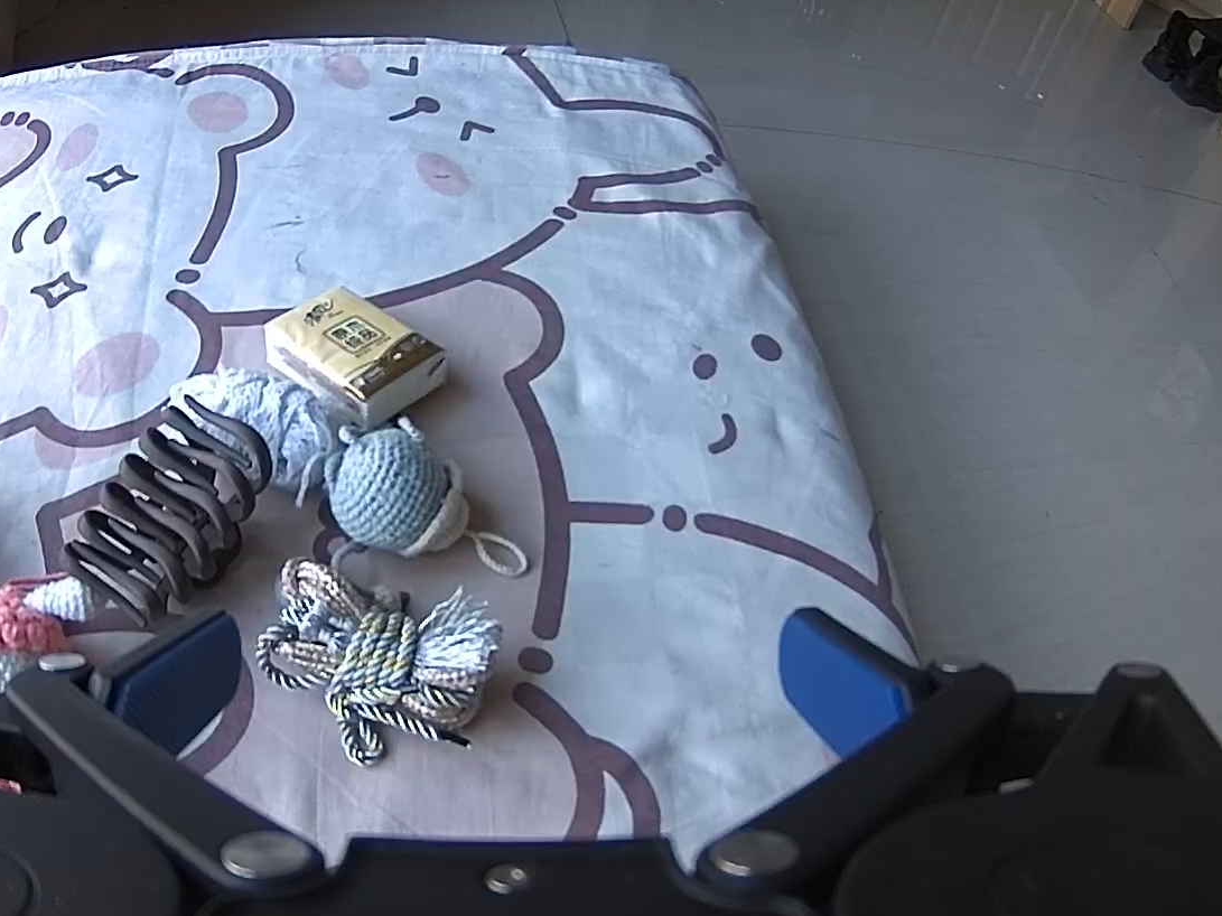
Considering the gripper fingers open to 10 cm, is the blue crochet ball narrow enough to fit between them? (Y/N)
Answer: Y
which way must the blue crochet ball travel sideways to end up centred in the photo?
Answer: right
